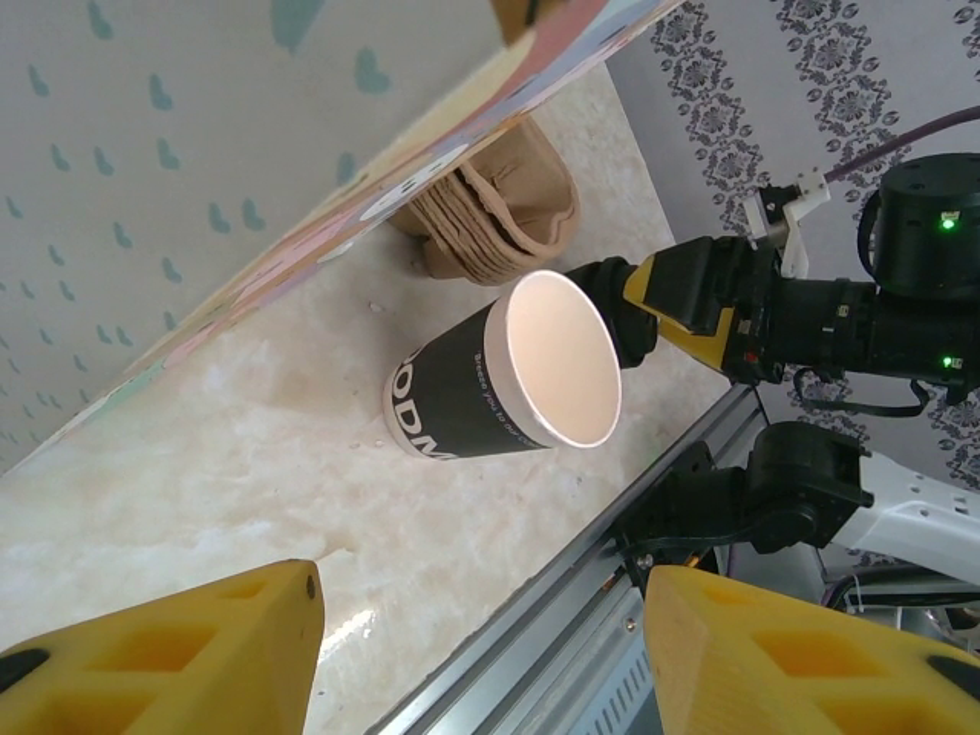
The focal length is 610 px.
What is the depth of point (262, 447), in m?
0.284
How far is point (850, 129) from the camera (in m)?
0.648
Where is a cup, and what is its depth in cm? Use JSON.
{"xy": [512, 406], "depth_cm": 26.6}
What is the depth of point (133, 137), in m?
0.068
